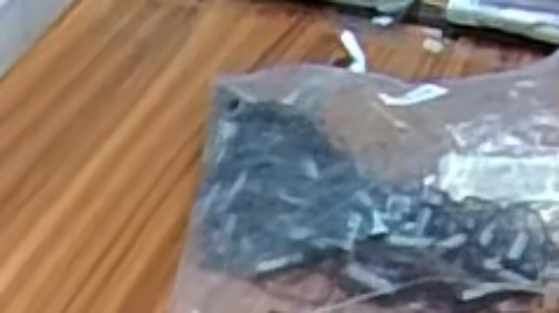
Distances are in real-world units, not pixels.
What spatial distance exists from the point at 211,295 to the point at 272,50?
9.41 inches

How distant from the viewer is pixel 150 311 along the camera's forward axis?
595 mm

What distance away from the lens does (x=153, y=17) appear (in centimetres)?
82.2

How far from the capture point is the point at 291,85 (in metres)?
0.682

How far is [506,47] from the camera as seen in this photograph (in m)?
0.761

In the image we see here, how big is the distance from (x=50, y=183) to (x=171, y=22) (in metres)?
0.165

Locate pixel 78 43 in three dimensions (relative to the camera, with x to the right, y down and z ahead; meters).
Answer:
(-0.118, -0.067, 0.783)

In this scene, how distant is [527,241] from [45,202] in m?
0.244

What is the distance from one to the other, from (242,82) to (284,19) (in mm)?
123

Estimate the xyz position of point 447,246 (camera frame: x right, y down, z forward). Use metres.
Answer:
(0.079, 0.042, 0.613)

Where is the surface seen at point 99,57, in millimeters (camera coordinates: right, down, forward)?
(-106, -59, 784)

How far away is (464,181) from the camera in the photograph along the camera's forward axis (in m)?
0.639

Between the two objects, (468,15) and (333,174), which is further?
(468,15)

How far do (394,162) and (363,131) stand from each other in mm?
31

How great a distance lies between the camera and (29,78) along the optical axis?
29.59 inches

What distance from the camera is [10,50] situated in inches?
29.72

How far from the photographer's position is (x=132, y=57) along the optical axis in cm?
78.8

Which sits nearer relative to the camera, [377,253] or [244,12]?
[377,253]

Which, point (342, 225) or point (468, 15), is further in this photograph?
point (468, 15)

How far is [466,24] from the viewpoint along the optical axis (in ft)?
2.540

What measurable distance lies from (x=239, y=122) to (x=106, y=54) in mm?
163
